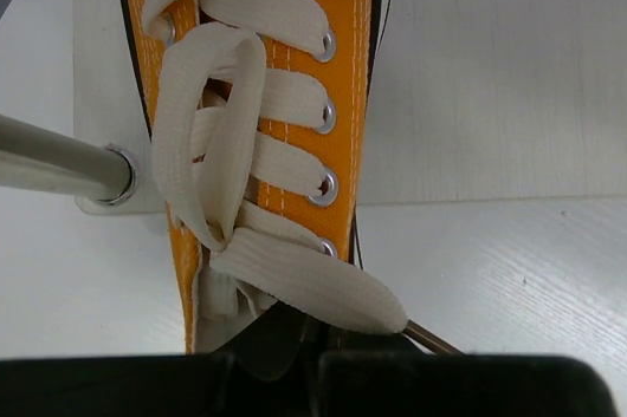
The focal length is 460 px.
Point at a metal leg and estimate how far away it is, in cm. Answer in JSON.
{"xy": [13, 154], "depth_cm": 15.9}
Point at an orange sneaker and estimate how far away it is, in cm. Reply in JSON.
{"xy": [253, 24], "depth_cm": 11.6}
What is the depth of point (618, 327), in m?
0.284
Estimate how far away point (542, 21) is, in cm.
23.1
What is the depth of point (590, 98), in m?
0.228
